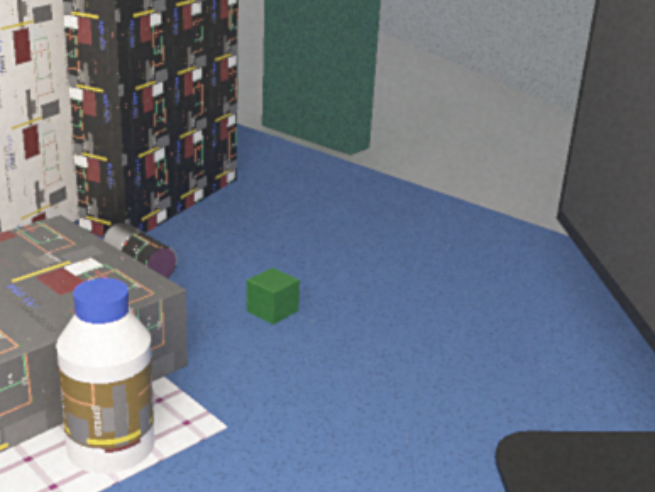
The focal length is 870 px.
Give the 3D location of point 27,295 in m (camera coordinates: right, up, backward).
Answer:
(-0.197, -0.032, -0.570)

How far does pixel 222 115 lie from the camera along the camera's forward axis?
879 mm

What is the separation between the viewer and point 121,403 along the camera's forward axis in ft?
1.62

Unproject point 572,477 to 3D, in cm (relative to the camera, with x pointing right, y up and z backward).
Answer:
(14.4, -13.6, -52.1)

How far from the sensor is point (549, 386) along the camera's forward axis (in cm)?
62.2

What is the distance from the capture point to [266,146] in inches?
40.95

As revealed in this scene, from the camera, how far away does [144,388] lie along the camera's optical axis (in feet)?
1.66

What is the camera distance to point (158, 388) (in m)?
0.59

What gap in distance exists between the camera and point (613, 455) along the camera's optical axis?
0.54 m

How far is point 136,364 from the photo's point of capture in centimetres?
49.2

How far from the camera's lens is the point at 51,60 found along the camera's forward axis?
74.0 centimetres
